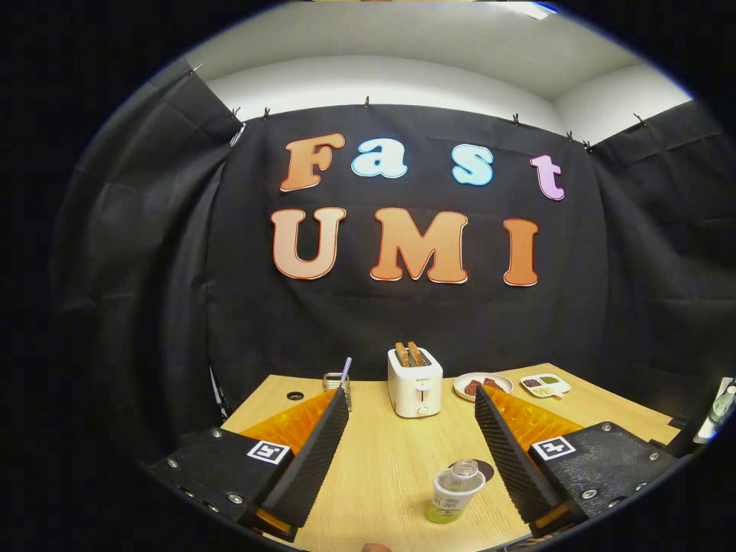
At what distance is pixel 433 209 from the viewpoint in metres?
0.890

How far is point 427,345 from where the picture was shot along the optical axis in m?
0.857

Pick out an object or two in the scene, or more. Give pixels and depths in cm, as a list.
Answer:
- table (389, 468): 32.8 cm

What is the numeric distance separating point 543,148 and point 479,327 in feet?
3.787

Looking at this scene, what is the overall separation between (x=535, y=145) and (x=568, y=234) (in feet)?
1.937

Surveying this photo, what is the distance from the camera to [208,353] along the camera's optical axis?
31.21 inches

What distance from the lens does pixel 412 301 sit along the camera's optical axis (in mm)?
865

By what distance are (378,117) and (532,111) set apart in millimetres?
1039

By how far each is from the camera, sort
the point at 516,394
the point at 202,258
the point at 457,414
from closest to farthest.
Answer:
1. the point at 457,414
2. the point at 516,394
3. the point at 202,258

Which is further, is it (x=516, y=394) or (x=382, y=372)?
(x=382, y=372)

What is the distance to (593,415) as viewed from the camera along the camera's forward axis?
356mm

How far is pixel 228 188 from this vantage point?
2.883 ft

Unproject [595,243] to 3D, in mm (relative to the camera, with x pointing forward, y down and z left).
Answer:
(888, -215, -1146)

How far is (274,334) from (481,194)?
1.017 metres

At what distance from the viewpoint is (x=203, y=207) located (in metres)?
0.816

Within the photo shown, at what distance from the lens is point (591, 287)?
875 mm

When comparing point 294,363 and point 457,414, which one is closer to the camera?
point 457,414

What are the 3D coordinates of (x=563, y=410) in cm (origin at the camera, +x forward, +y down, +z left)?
(44.1, 43.6, -52.4)
